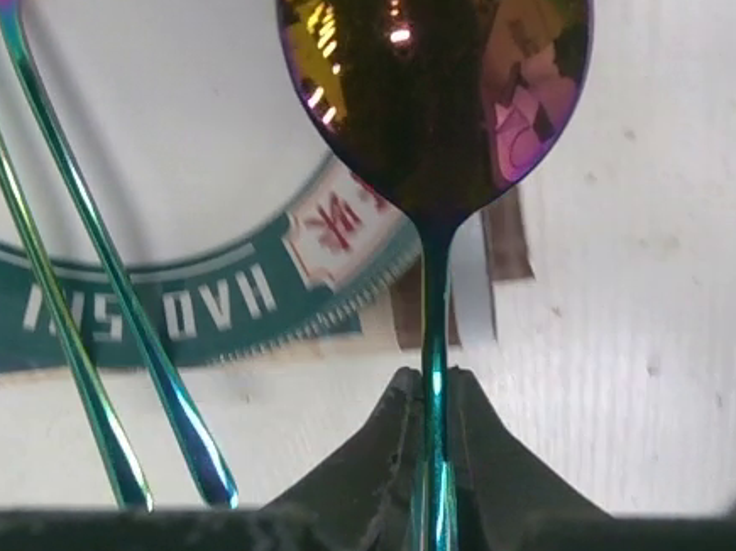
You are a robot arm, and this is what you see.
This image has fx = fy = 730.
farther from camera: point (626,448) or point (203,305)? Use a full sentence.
Depth comparison of point (626,448) and point (203,305): the farther is point (626,448).
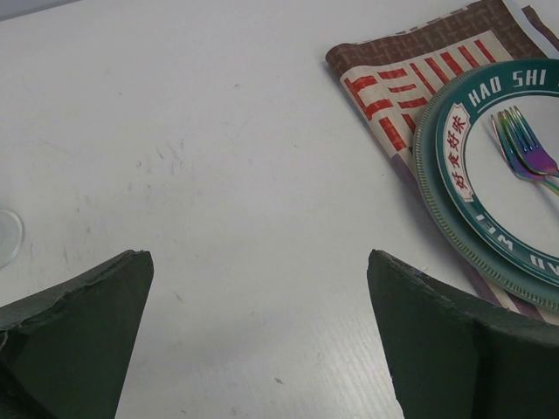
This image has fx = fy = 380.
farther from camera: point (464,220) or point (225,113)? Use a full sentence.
Depth comparison of point (464,220) and point (225,113): the farther is point (225,113).
